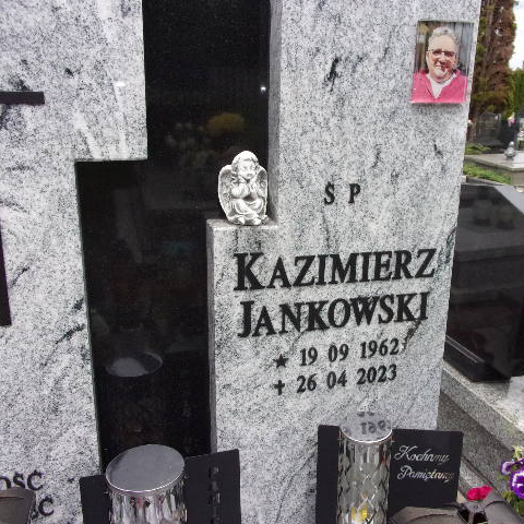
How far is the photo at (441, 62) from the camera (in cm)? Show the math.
Opposite edges: (441, 21), (441, 104)
Real size ≈ 12.3 cm
Size in pixels = 104 − 21 = 83 px
Focal length ≈ 560 px
Depth = focal length × real size / size in pixels = 560 × 12.3 / 83 = 83.0 cm
